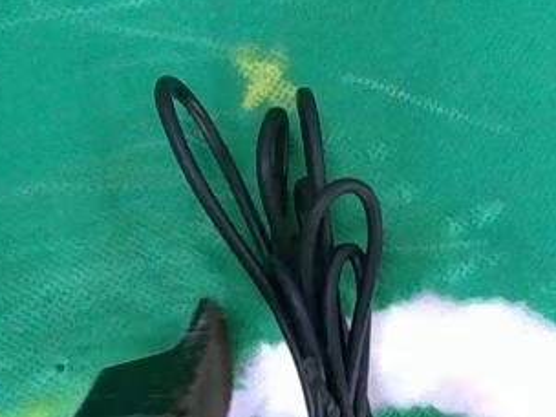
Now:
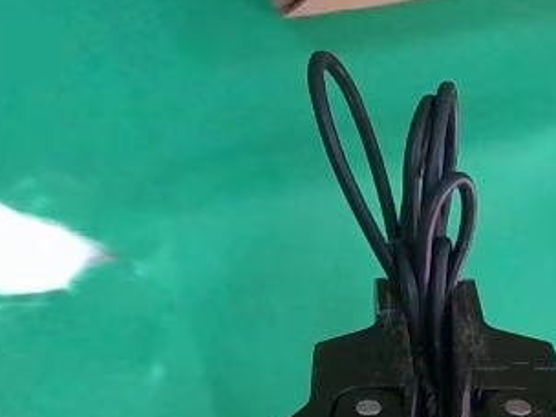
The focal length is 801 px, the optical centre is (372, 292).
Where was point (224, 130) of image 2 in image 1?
out of view
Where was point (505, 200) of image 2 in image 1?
out of view
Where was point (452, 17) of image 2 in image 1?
out of view
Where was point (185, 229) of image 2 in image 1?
out of view
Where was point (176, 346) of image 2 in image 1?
out of view
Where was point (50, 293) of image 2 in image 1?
out of view
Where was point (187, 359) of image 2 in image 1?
out of view
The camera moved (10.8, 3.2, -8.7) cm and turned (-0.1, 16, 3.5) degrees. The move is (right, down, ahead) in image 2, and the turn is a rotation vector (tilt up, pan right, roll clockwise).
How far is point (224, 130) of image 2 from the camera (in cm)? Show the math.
In image 1: out of view, so can't triangulate
Depth ≈ 29.6 cm
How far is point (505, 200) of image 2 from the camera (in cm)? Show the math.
In image 1: out of view, so can't triangulate
Depth ≈ 34.8 cm
